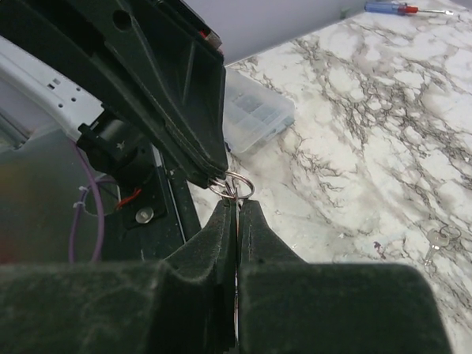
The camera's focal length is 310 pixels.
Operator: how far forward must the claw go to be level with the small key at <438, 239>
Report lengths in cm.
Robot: The small key at <438, 239> is 9.8 cm ahead.
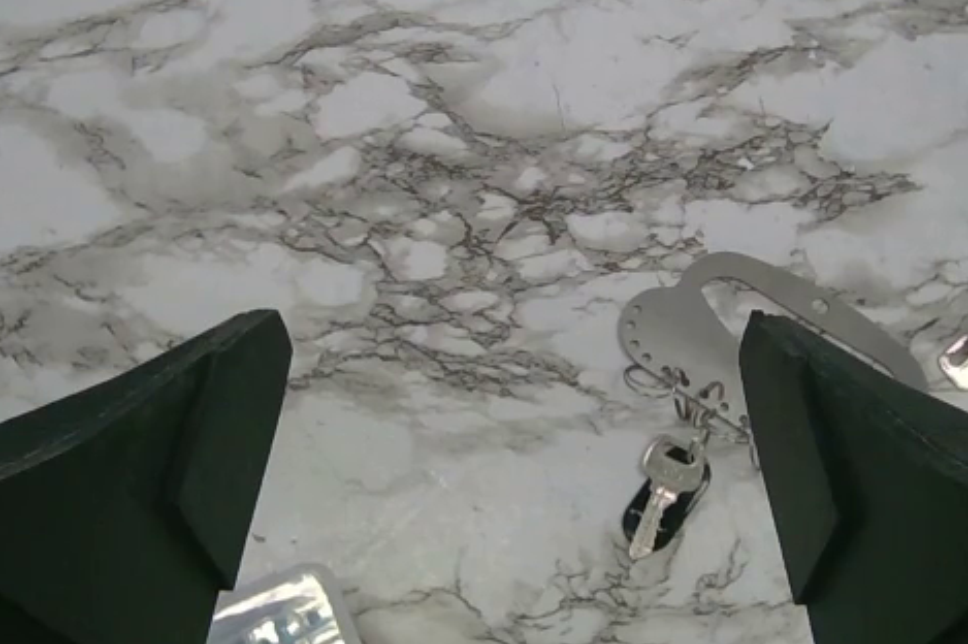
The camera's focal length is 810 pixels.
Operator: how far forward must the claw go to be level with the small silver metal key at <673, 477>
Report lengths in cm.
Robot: The small silver metal key at <673, 477> is 6.0 cm ahead.
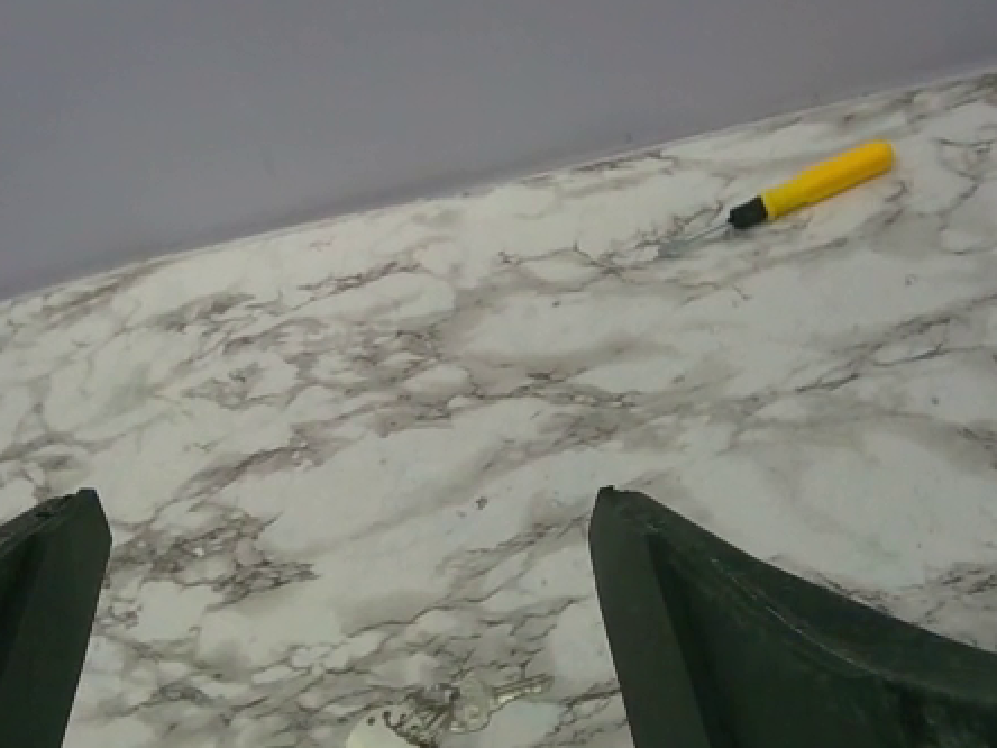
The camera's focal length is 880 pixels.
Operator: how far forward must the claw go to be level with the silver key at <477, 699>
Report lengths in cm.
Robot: The silver key at <477, 699> is 8.3 cm ahead.
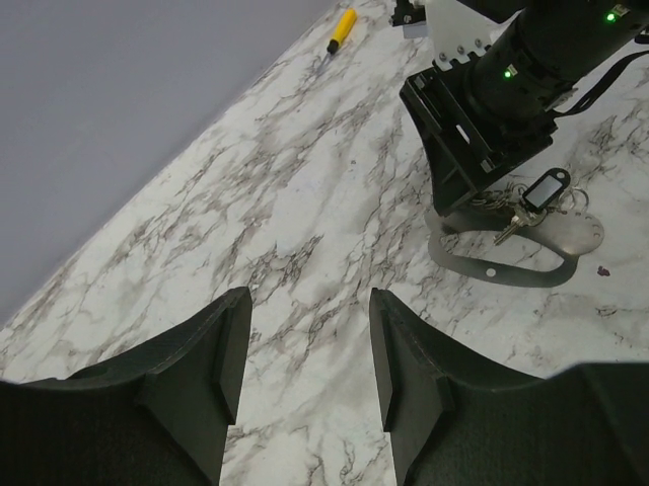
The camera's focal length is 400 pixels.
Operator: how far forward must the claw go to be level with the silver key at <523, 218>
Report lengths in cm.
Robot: The silver key at <523, 218> is 16.2 cm ahead.
